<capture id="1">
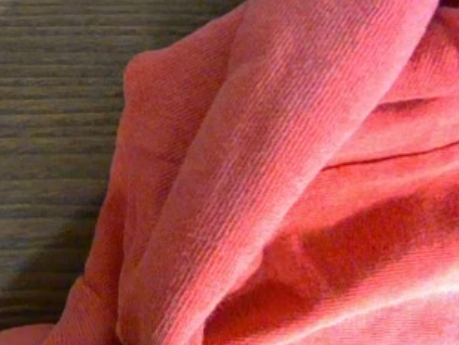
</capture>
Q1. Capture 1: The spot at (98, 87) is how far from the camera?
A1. approximately 5.0 inches

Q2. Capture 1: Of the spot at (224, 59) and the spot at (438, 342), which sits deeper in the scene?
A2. the spot at (438, 342)

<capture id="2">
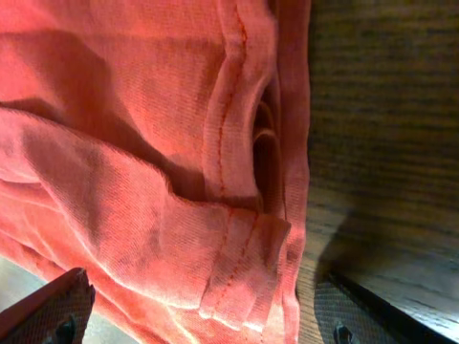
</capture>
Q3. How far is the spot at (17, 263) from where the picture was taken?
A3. approximately 8.4 inches

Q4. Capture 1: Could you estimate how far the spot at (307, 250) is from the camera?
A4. approximately 5.1 inches

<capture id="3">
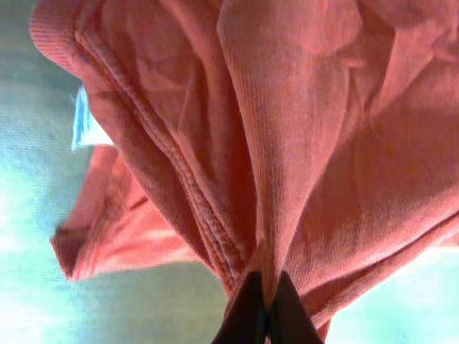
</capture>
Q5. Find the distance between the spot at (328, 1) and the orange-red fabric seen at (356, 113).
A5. approximately 2.4 inches

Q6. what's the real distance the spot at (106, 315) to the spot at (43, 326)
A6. approximately 1.8 inches

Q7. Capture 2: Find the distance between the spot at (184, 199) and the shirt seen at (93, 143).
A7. approximately 1.6 inches

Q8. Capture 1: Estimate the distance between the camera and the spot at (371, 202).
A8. approximately 5.3 inches

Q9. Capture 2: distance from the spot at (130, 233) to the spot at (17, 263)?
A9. approximately 6.9 inches

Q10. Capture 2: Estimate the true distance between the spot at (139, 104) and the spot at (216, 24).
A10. approximately 1.3 inches

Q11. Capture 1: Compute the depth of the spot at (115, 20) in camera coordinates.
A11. approximately 5.1 inches

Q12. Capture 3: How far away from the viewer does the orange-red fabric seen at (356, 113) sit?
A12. approximately 7.3 inches

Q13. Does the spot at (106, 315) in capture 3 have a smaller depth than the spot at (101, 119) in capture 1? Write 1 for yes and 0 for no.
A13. 0

